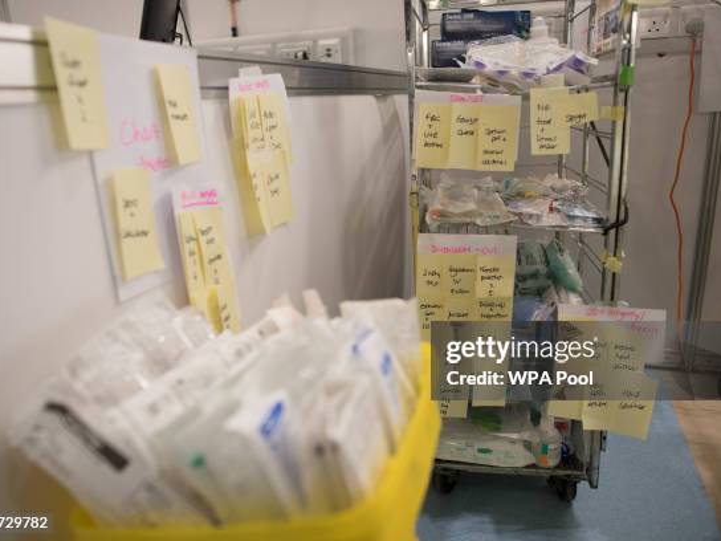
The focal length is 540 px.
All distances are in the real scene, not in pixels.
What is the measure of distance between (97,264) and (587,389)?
45.1 inches

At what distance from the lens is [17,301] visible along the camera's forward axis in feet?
1.48

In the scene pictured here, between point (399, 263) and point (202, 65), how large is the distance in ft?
4.78

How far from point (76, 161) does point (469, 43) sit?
1.22 metres

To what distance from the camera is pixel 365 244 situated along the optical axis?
1627 mm

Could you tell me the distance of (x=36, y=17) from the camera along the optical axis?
8.18 ft

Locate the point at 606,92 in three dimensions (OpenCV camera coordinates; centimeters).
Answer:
(86, -62, 189)

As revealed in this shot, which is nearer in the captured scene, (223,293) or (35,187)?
(35,187)

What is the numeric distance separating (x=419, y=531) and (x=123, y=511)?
1.20m

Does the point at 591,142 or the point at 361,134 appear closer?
the point at 361,134

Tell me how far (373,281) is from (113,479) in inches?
54.3

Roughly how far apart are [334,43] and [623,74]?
129 centimetres

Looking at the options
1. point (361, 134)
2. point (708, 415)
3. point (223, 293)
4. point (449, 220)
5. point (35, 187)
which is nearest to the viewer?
point (35, 187)

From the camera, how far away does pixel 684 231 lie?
2053 mm

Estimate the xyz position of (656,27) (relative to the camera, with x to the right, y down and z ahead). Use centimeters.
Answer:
(100, -82, 183)

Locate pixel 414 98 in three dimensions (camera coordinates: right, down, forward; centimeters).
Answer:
(12, -39, 122)

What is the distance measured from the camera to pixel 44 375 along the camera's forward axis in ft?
1.59

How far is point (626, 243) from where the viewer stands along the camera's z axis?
210cm

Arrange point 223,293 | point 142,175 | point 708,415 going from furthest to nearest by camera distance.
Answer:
point 708,415
point 223,293
point 142,175

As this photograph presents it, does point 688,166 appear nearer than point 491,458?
No

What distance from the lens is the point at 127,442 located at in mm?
371

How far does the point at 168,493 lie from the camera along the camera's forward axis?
38 centimetres

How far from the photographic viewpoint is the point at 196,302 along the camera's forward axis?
672 mm
